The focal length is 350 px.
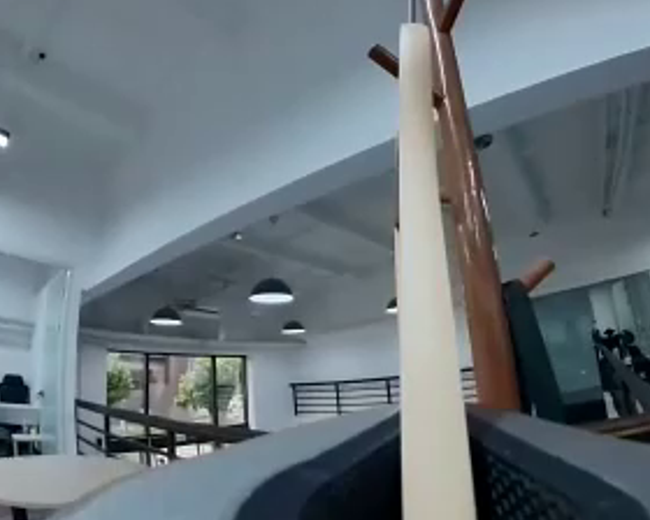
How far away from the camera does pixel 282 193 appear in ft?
5.92

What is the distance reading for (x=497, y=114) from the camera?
115.6 centimetres

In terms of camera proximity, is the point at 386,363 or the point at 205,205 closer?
the point at 205,205

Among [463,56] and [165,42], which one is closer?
[463,56]

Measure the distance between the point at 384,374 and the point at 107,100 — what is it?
5853 mm

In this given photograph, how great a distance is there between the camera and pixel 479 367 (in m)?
0.24

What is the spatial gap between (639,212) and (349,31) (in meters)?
5.68

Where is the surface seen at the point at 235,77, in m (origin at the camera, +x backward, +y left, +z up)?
(-2.499, 0.721, 1.344)

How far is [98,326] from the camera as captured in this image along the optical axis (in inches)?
213.27

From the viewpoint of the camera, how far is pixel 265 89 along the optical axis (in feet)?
7.13

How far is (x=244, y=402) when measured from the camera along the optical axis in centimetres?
693.2

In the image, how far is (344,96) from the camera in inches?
65.12

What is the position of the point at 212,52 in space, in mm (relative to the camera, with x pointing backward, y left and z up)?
(-2578, 965, 1614)

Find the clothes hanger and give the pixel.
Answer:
(432, 319)

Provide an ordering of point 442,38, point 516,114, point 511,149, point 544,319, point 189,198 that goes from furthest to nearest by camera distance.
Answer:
point 544,319 > point 511,149 > point 189,198 > point 516,114 > point 442,38

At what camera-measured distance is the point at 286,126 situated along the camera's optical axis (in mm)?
1894

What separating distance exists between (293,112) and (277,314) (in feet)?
18.14

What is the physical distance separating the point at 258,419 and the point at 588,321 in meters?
6.39
